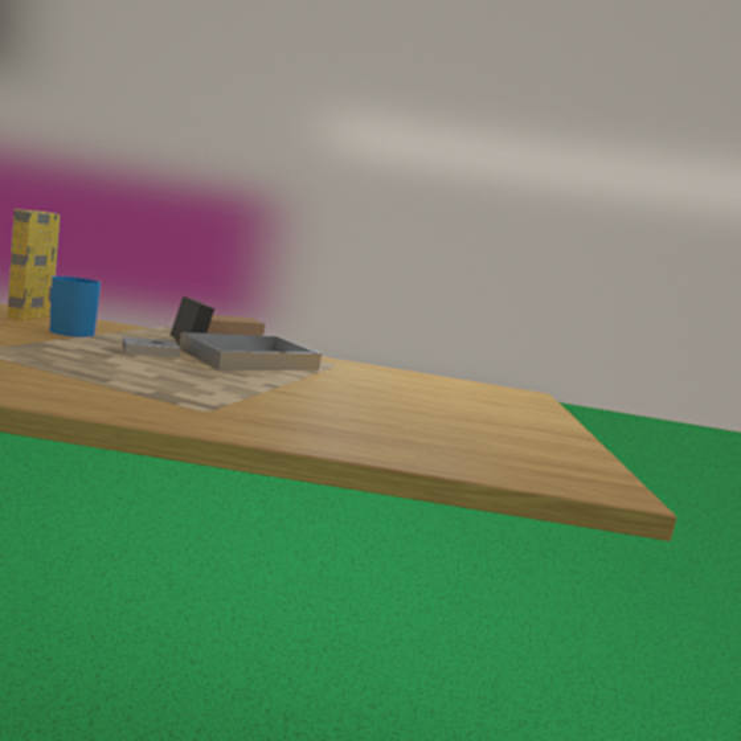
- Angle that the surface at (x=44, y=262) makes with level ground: 90°
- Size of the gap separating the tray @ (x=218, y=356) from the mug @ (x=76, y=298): 13.8 centimetres
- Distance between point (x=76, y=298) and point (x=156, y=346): 15.3 centimetres
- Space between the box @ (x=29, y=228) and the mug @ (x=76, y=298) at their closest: 6.7 centimetres
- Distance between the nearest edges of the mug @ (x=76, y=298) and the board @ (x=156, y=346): 6.9 centimetres
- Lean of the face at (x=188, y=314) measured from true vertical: 12°
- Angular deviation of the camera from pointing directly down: 79°
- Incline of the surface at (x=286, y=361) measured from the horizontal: 90°
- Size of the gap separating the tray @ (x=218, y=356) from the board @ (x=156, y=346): 1.0 centimetres
